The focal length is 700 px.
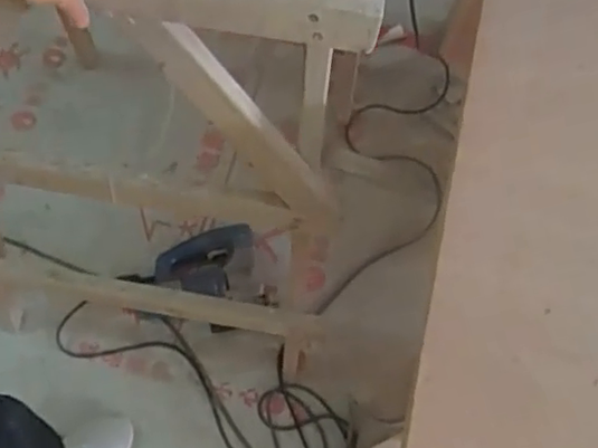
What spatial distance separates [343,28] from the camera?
598 mm

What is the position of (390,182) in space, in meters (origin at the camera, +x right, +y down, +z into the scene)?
(0.191, -0.088, 1.493)

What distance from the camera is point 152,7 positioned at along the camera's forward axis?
2.003 feet

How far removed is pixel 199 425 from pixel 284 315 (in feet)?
1.089

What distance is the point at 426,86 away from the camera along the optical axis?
63.79 inches

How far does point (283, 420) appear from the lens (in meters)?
1.289

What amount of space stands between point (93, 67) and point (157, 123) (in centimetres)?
24.4

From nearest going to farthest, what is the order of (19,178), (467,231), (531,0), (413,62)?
1. (467,231)
2. (531,0)
3. (19,178)
4. (413,62)

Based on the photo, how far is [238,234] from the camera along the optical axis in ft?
4.478

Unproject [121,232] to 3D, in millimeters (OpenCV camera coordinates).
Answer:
(-362, 18, 1405)

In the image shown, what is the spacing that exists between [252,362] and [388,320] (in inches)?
11.30

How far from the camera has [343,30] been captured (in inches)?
23.59

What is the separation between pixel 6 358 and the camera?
126.5 cm

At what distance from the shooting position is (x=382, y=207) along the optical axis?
1.477 metres

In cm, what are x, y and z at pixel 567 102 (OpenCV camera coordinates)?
(25.9, -11.8, 69.7)

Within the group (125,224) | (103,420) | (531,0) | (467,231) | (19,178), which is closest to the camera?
(467,231)

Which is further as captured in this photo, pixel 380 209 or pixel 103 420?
pixel 380 209

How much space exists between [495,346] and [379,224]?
868 mm

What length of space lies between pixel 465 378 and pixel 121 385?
33.84 inches

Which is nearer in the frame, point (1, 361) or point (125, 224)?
point (1, 361)

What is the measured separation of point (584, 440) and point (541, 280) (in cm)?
13.3

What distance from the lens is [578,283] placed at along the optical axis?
0.623 meters

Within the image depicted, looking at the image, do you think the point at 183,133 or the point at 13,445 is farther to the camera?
the point at 183,133
